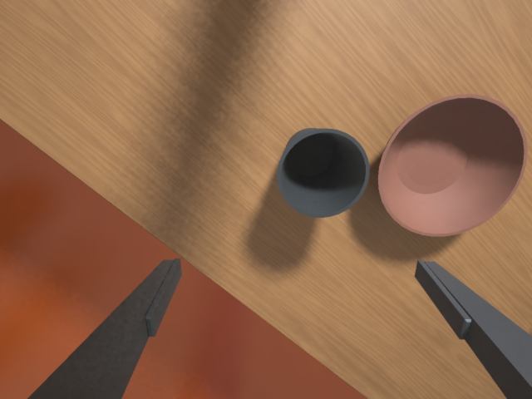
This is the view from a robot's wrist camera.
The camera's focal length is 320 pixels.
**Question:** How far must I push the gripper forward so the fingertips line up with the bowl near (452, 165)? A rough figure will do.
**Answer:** It's 226 millimetres.

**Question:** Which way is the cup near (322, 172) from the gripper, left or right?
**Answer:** Confirmed: right.

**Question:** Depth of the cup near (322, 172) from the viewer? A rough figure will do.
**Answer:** The depth is 330 millimetres.

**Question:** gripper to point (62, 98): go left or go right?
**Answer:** Should be left.

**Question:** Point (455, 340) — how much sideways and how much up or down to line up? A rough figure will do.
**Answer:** Adjust 228 millimetres right and 256 millimetres down.

